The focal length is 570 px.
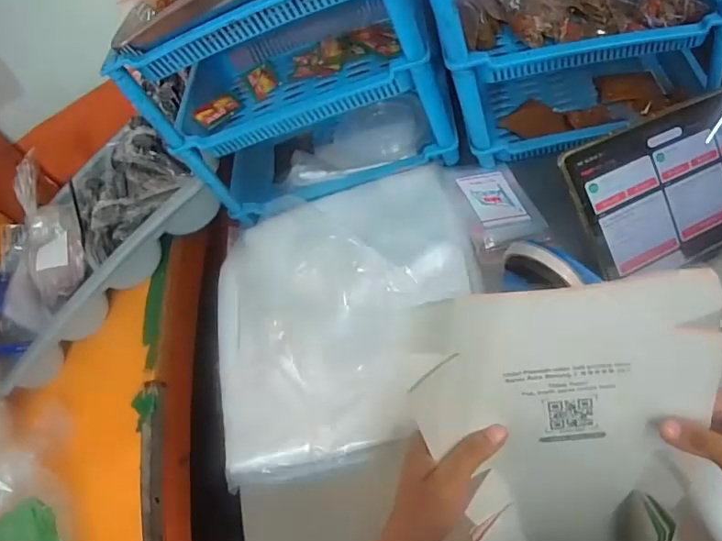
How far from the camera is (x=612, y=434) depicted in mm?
310

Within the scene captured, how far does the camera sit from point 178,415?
2.395ft

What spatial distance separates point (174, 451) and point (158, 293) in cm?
21.9

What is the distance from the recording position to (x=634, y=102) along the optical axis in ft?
2.05

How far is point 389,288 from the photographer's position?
21.88 inches

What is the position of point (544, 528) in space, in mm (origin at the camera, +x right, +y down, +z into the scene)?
(141, 207, 403)

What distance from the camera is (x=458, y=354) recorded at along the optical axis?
11.29 inches

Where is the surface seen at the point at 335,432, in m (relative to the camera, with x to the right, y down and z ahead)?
(-0.029, 0.159, 0.549)

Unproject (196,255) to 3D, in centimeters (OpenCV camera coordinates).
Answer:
(-25.9, -3.0, 85.7)

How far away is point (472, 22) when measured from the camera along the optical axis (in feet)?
1.77

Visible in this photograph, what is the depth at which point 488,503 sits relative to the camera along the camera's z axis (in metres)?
0.35

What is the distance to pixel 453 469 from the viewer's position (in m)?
0.30

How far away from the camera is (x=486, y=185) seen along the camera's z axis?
2.038 feet
